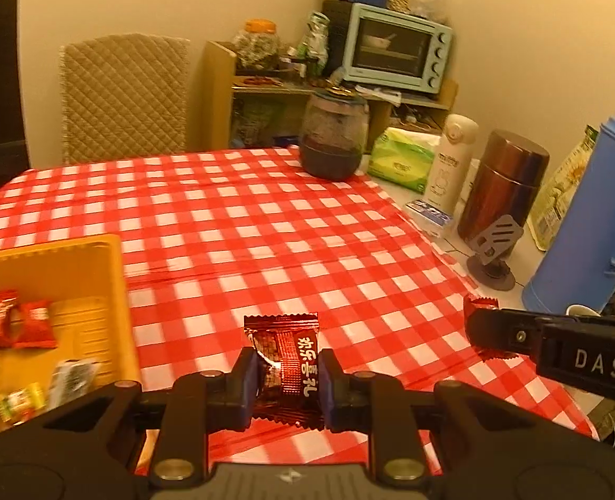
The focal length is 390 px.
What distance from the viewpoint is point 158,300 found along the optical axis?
42.1 centimetres

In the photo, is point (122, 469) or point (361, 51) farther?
point (361, 51)

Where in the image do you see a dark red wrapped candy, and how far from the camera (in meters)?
[284,365], 0.143 meters

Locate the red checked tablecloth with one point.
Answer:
(246,222)

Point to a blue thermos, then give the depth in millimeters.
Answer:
[610, 207], 381 millimeters

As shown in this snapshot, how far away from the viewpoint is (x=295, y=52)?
1.42 meters

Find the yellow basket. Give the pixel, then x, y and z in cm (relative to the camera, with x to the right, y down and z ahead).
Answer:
[36,257], at (-29.4, 0.6, 35.3)

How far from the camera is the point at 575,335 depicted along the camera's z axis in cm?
10.9

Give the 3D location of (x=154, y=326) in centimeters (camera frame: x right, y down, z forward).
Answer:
(-16.3, 8.1, 38.9)

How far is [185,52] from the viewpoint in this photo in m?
1.13

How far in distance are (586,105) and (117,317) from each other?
1.25 meters

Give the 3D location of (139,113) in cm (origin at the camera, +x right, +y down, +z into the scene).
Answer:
(-55.5, -45.9, 116.4)

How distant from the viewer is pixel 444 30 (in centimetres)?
130.0

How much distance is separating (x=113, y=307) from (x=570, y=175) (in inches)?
32.64

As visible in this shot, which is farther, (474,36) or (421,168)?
(474,36)

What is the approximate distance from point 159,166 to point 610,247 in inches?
29.53

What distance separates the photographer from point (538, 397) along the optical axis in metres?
0.38

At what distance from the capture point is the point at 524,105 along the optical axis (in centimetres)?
111.6

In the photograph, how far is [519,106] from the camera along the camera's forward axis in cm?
113.8

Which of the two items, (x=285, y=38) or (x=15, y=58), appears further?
(x=15, y=58)

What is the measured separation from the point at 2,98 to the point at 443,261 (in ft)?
10.69
